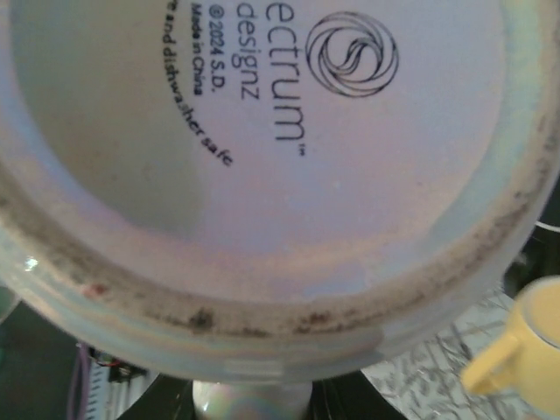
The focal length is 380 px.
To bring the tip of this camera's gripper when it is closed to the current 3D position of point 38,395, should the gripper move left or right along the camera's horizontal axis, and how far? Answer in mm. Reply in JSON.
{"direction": "left", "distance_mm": 400}

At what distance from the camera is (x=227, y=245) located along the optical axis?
47 millimetres

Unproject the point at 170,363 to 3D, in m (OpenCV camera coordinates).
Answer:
(-0.014, 0.019, 0.046)

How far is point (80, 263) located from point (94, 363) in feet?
2.16

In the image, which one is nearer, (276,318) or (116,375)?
(276,318)

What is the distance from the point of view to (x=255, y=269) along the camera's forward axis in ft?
0.15

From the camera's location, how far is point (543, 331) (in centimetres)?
26.0

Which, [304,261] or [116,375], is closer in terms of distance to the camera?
[304,261]

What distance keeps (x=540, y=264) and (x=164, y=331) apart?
36.5 centimetres

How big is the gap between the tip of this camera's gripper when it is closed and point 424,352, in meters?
0.36

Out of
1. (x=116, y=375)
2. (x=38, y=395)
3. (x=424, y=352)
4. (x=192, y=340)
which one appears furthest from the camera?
(x=38, y=395)

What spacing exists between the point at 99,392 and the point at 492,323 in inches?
21.17

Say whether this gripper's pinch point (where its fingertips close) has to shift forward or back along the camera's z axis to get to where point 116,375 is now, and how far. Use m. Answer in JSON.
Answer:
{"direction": "forward", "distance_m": 0.456}

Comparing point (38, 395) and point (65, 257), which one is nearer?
point (65, 257)

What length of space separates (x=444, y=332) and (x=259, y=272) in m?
0.42

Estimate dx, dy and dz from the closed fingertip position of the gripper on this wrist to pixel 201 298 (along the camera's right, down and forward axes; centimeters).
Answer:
(-0.5, -2.4, -5.1)

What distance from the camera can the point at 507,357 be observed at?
282 millimetres

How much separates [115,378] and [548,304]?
1.809 feet

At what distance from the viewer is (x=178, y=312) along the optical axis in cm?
4.3

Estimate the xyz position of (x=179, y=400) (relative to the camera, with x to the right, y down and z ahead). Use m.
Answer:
(-0.017, 0.032, 0.061)

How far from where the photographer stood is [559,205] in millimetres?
301

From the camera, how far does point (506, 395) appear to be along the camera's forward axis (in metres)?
0.35

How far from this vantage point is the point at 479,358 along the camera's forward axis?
301 millimetres

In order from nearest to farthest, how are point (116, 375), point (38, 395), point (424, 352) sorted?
point (424, 352), point (116, 375), point (38, 395)

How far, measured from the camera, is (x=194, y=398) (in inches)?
2.62

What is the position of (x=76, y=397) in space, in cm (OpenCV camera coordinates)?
(-31.8, 29.3, 55.9)

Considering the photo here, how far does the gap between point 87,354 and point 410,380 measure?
50.8 cm
